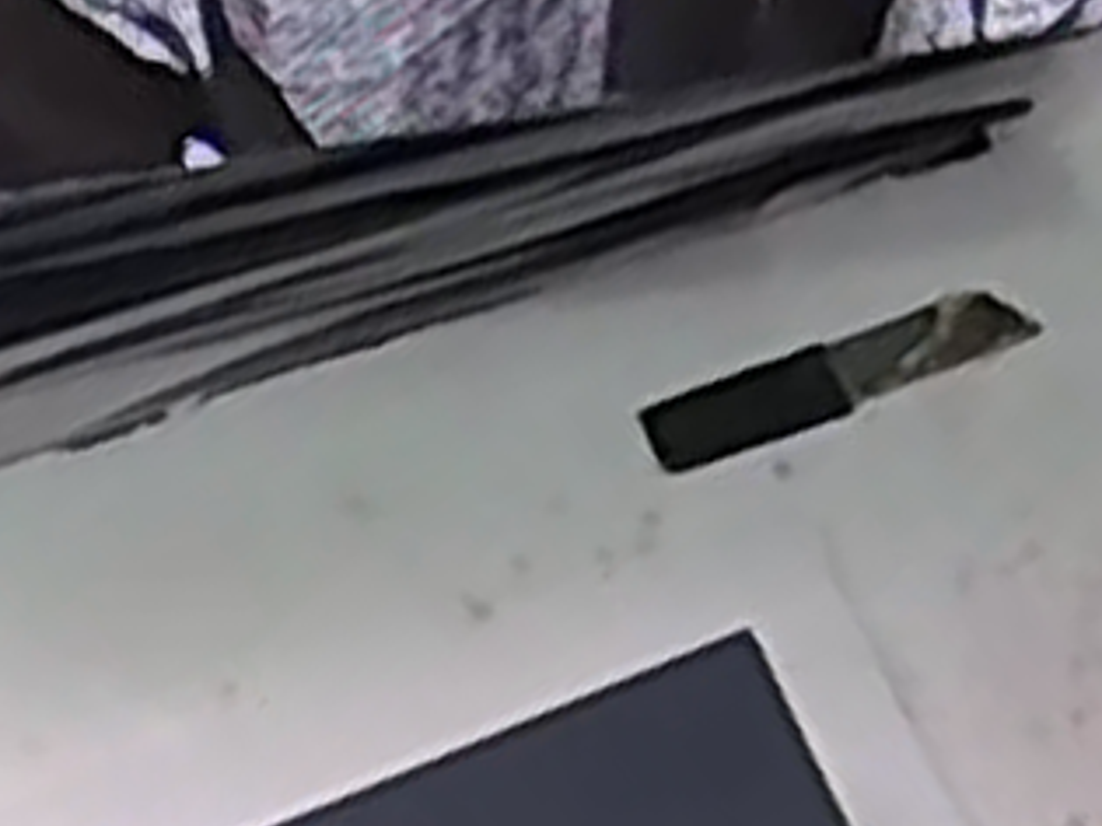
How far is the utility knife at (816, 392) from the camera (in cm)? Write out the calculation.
Opposite edges: (650, 446), (1024, 311)
Physical span across the view: about 10.1 cm
Apparent span = sqrt((1024 - 650)^2 + (446 - 311)^2) = 398 px
Focal length: about 2640 px
Distance from the camera = focal length * physical span / apparent span = 2640 * 10.1 / 398 = 67.0 cm
